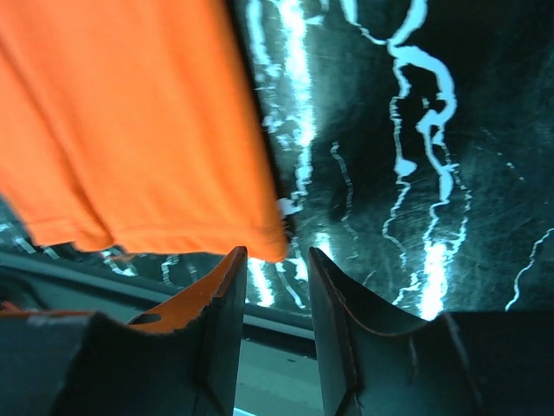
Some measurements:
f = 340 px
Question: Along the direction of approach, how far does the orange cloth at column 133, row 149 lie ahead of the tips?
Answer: 4.5 centimetres

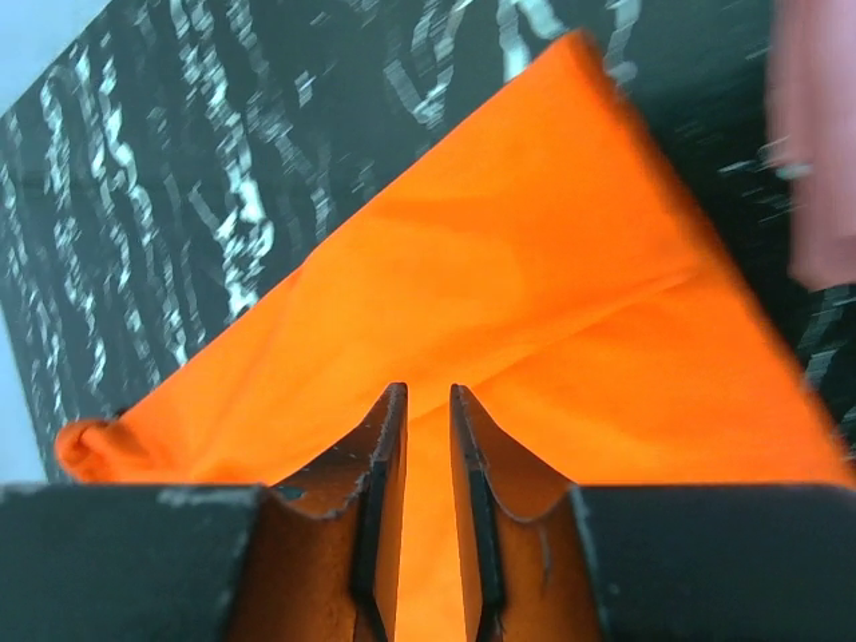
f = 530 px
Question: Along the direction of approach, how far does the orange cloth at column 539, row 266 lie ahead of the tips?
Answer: 8.6 centimetres

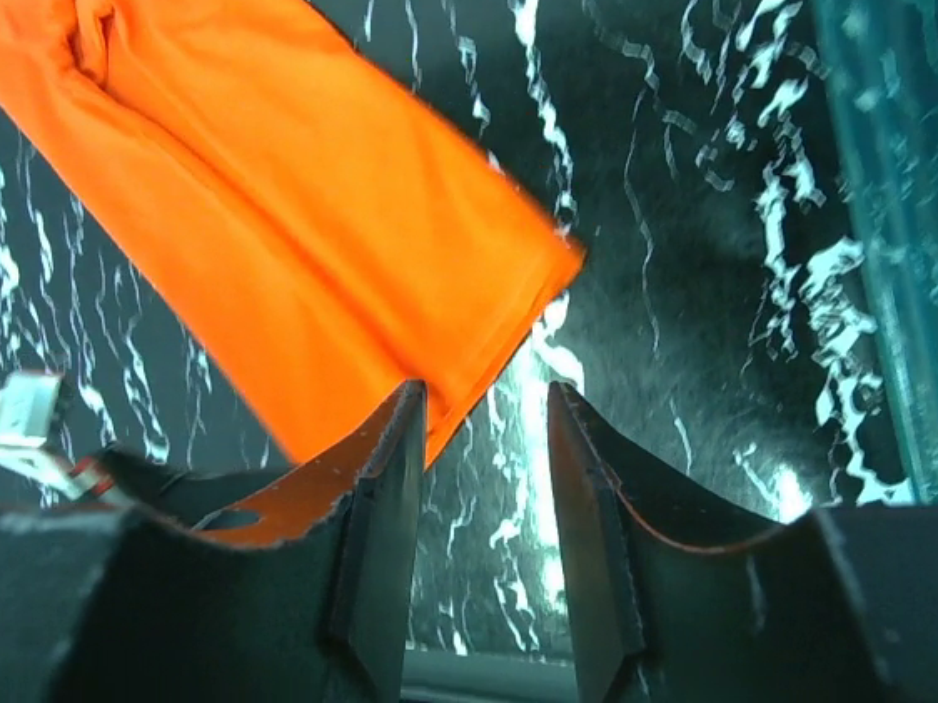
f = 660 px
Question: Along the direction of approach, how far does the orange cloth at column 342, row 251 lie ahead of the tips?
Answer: 19.6 centimetres

